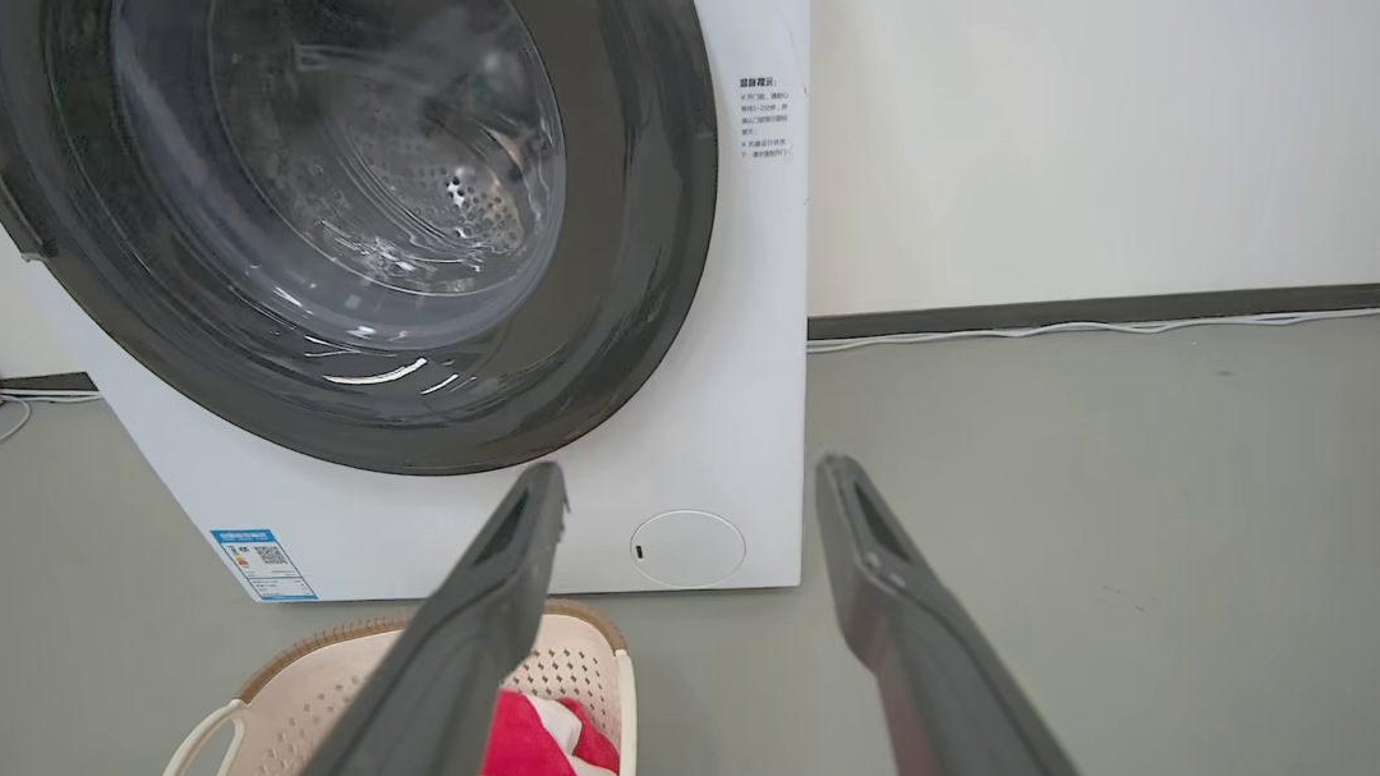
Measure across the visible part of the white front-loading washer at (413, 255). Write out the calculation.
Actual span ≈ 52.9 cm
Opposite edges: (23, 255), (804, 255)
Span in the image = 804 − 23 = 781 px
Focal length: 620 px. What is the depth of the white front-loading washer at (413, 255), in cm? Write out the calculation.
Depth = focal length × actual span / span in the image = 620 × 52.9 / 781 = 42.0 cm
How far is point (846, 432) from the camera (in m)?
0.805
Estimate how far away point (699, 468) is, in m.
0.524
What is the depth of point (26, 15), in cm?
33.4
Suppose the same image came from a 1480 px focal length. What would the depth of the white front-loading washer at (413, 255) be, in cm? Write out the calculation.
Depth = focal length × actual span / span in the image = 1480 × 52.9 / 781 = 100.2 cm
